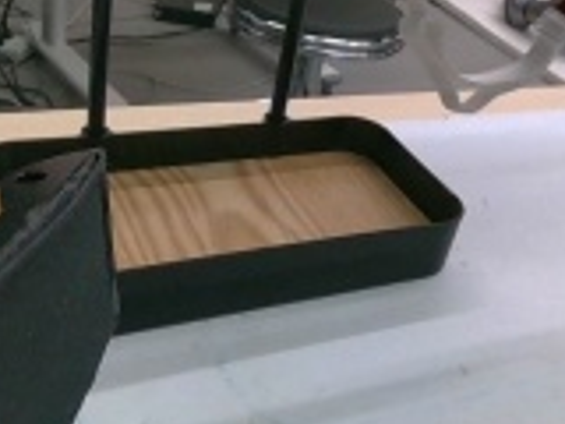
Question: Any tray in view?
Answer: yes

